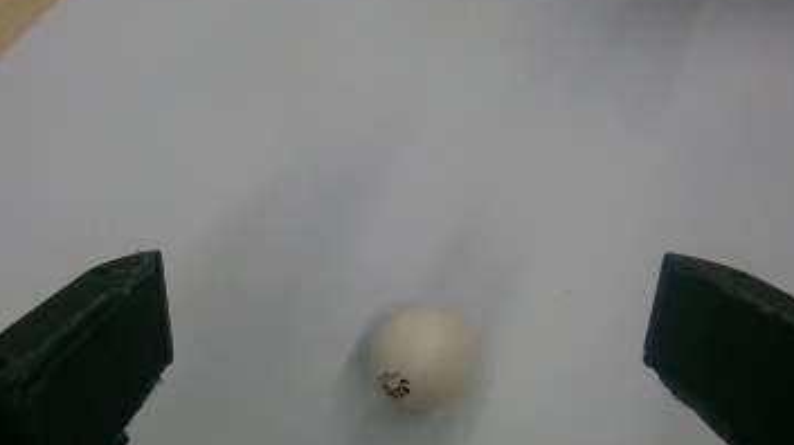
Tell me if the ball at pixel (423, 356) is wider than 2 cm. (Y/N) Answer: Y
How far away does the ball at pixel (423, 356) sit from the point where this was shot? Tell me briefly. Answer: Looks like 17.5 cm.
